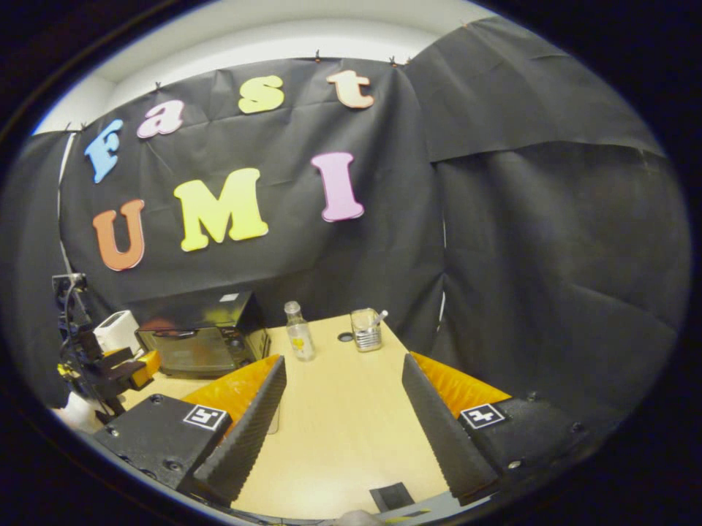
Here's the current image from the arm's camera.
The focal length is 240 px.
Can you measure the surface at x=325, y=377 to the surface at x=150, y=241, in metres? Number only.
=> 0.887
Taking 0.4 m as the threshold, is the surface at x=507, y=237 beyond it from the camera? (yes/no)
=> yes
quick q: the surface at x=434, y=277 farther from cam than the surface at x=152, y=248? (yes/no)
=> yes
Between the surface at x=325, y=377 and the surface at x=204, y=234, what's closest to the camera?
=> surface at x=325, y=377
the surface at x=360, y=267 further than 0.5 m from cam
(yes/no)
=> yes
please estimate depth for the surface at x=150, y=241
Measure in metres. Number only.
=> 0.677
